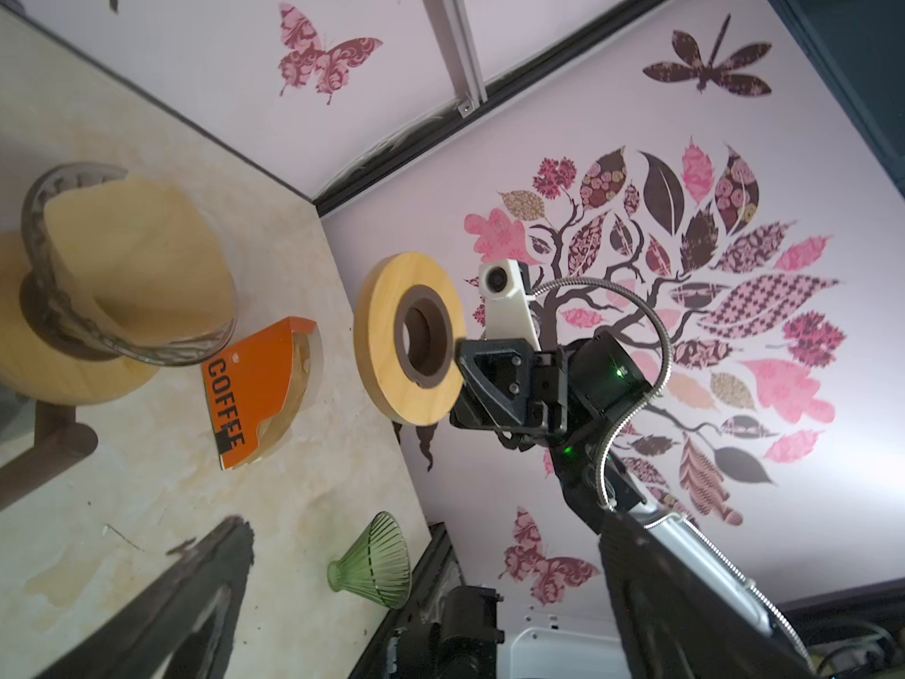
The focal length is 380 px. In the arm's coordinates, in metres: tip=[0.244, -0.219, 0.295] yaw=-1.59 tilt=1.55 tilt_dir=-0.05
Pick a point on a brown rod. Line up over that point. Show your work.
Brown rod: pixel (22, 464)
Where the gripper would land: left of the picture
Gap right in the picture ≈ -0.048 m (measured in the arm's xy plane; from this camera angle, the point appears right of the landing spot)
Gap up in the picture ≈ 0.087 m
Picture right, in the arm's axes = (cos(yaw), sin(yaw)) = (cos(-1.59), sin(-1.59)) = (-0.019, -1.000)
Picture up, in the arm's axes = (-sin(yaw), cos(yaw)) = (1.000, -0.019)
Move = gap right × picture right + gap up × picture up = -0.048 × (-0.019, -1.000) + 0.087 × (1.000, -0.019) = (0.088, 0.046) m
New position = tip + move = (0.244, -0.219) + (0.088, 0.046) = (0.332, -0.173) m
Length of the move = √(0.088² + 0.046²) = 0.099 m
Lined up to begin with (within 0.02 m)? 0.099 ≥ 0.02, so no
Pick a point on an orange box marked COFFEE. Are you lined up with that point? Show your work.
Orange box marked COFFEE: pixel (251, 388)
Where the gripper would land: left of the picture
Gap right in the picture ≈ 0.042 m
Gap up in the picture ≈ 0.254 m
Picture right, in the arm's axes = (cos(yaw), sin(yaw)) = (cos(-1.59), sin(-1.59)) = (-0.019, -1.000)
Picture up, in the arm's axes = (-sin(yaw), cos(yaw)) = (1.000, -0.019)
Move = gap right × picture right + gap up × picture up = 0.042 × (-0.019, -1.000) + 0.254 × (1.000, -0.019) = (0.253, -0.047) m
New position = tip + move = (0.244, -0.219) + (0.253, -0.047) = (0.497, -0.266) m
Length of the move = √(0.253² + (-0.047)²) = 0.257 m
Lined up (within 0.02 m)? 0.257 ≥ 0.02, so no
